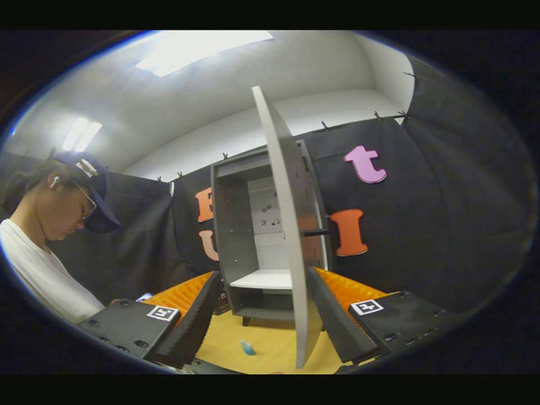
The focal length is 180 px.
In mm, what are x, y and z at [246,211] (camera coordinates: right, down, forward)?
(-116, 48, 892)

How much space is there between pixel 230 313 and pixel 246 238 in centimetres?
45.6

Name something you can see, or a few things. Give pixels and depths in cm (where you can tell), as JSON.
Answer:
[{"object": "person", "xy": [59, 225]}, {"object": "wooden table", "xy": [273, 343]}, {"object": "white shelf", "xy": [264, 279]}, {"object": "grey cabinet", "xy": [233, 225], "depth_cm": 78.8}, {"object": "dark handle", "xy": [316, 231]}]

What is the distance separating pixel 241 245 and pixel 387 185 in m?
0.844

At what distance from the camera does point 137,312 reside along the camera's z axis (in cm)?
6.1

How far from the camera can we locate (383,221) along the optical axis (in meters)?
0.844

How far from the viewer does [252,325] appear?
633 millimetres

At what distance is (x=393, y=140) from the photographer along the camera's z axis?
2.867 feet

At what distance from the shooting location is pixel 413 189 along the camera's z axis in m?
0.798

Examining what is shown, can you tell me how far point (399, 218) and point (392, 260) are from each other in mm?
258

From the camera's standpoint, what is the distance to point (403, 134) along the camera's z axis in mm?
850

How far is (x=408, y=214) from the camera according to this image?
0.794 meters

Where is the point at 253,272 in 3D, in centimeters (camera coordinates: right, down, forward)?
(-7.3, 37.9, 81.0)

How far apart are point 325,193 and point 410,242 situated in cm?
58.7

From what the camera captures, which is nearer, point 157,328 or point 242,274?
point 157,328

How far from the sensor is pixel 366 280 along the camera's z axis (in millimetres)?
816
